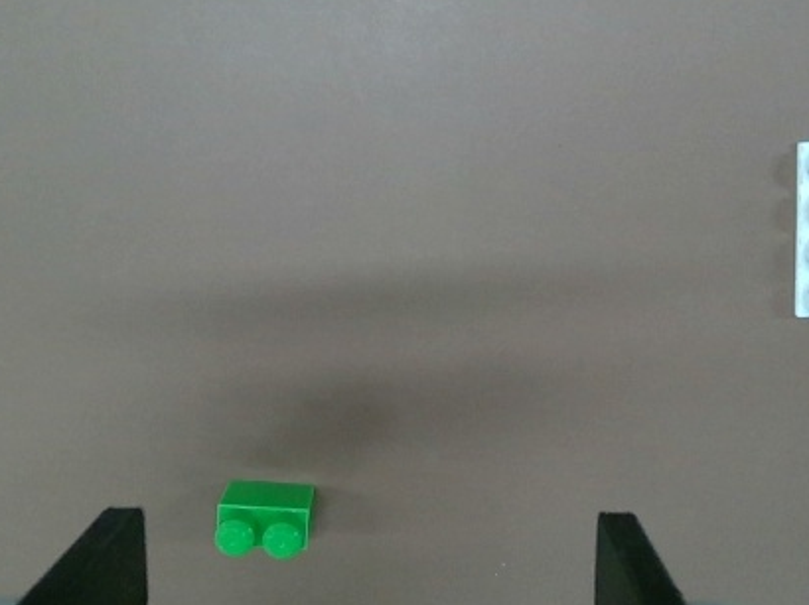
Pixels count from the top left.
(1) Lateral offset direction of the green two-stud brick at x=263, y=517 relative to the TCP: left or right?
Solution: The green two-stud brick at x=263, y=517? left.
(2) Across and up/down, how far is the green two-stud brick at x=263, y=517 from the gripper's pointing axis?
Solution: Move 9.9 centimetres left and 15.9 centimetres down.
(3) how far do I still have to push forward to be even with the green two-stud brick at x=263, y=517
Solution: 34.4 centimetres forward.
